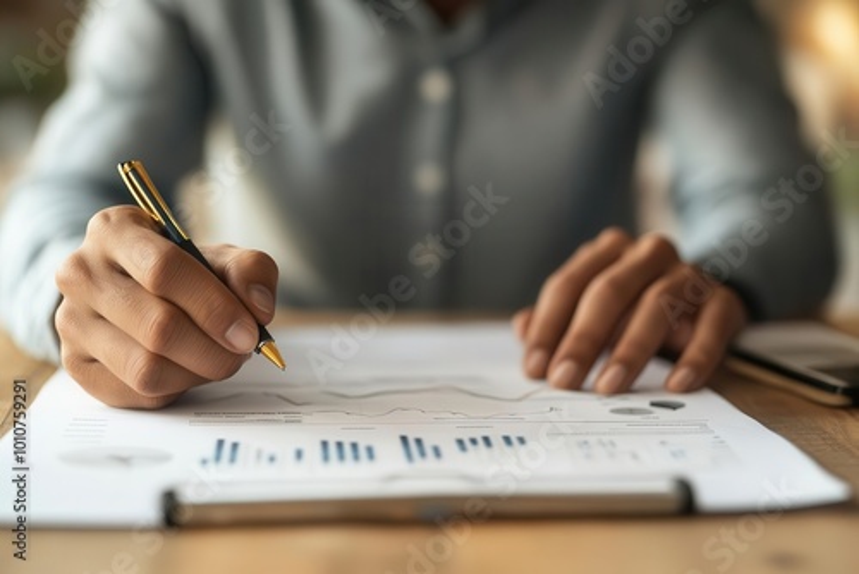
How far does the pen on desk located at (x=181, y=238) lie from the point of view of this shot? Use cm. 69.0 centimeters
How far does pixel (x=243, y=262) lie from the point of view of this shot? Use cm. 68.4 centimeters
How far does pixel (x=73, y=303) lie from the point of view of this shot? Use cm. 70.0 centimeters
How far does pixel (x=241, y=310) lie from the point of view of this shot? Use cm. 66.9 centimeters
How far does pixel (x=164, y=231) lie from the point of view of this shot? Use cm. 70.0 centimeters
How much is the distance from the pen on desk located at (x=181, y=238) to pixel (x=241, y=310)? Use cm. 4.7 centimeters
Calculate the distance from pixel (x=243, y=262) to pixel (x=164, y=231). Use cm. 4.2 centimeters
